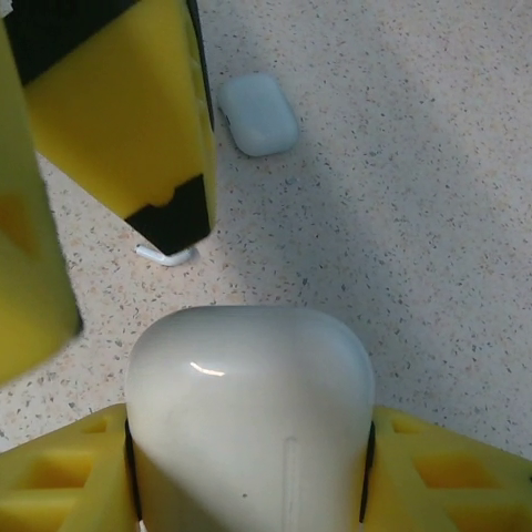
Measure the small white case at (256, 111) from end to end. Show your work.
Actual size ≈ 6.0 cm
Opposite edges: (241, 76), (275, 153)
Size in pixels = √((275 - 241)² + (153 - 76)²) = 84 px
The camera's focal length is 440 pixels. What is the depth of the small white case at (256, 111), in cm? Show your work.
Depth = focal length × actual size / size in pixels = 440 × 6.0 / 84 = 31.4 cm
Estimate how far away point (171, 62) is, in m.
0.086
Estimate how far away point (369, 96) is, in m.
0.340
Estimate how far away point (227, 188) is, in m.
0.288
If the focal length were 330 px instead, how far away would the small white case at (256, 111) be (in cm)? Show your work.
Depth = focal length × actual size / size in pixels = 330 × 6.0 / 84 = 23.6 cm
